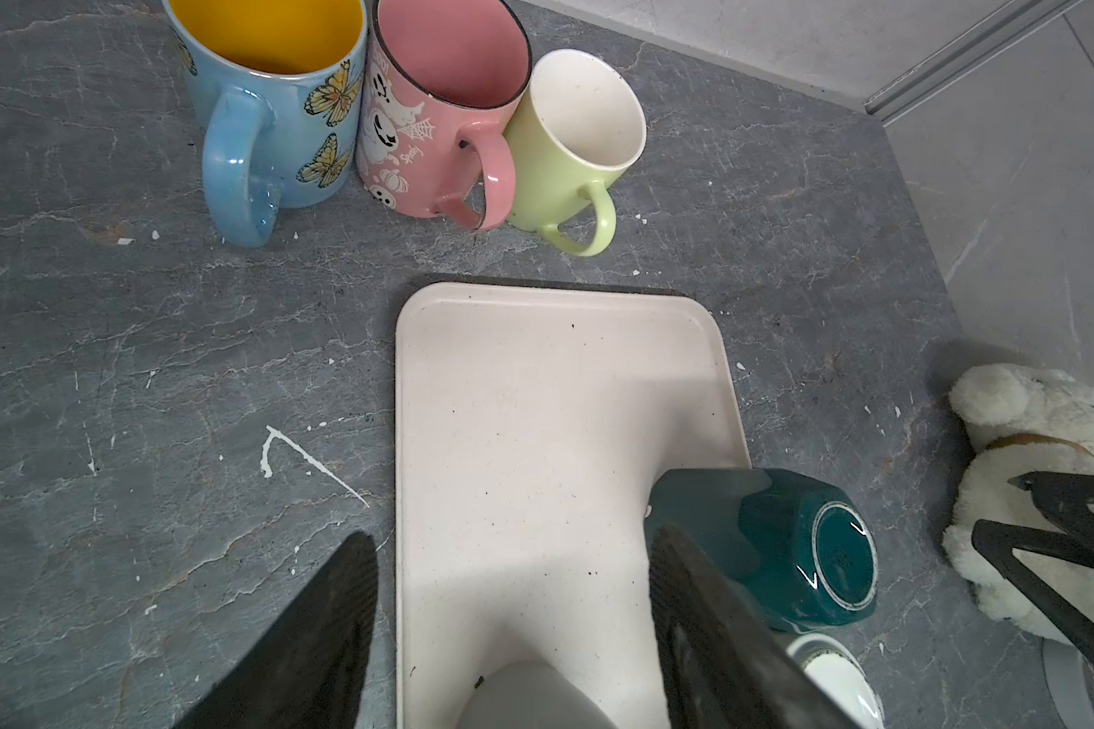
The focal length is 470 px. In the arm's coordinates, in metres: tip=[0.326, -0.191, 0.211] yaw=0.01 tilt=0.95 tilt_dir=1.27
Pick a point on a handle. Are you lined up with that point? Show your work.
Handle: pixel (242, 197)
Spot straight below the gripper: (379, 536)
Error right in the picture ≈ -0.088 m
Error up in the picture ≈ 0.132 m
Picture right, in the arm's axes = (cos(yaw), sin(yaw)) = (cos(0.01), sin(0.01)) = (1.000, 0.010)
Picture up, in the arm's axes = (-sin(yaw), cos(yaw)) = (-0.010, 1.000)
Move = error right · picture right + error up · picture up = -0.088 · (1.000, 0.010) + 0.132 · (-0.010, 1.000) = (-0.089, 0.131) m
Goal = tip + move = (0.326, -0.191) + (-0.089, 0.131) = (0.237, -0.060) m
Length of the move = √((-0.089)² + 0.131²) = 0.158 m
Lined up (within 0.02 m)? 0.158 ≥ 0.02, so no
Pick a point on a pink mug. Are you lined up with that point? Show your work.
Pink mug: pixel (449, 64)
Spot straight below the gripper: (379, 536)
Error right in the picture ≈ 0.004 m
Error up in the picture ≈ 0.256 m
Picture right, in the arm's axes = (cos(yaw), sin(yaw)) = (cos(0.01), sin(0.01)) = (1.000, 0.010)
Picture up, in the arm's axes = (-sin(yaw), cos(yaw)) = (-0.010, 1.000)
Move = error right · picture right + error up · picture up = 0.004 · (1.000, 0.010) + 0.256 · (-0.010, 1.000) = (0.001, 0.256) m
Goal = tip + move = (0.326, -0.191) + (0.001, 0.256) = (0.327, 0.065) m
Length of the move = √(0.001² + 0.256²) = 0.256 m
Lined up (within 0.02 m)? 0.256 ≥ 0.02, so no
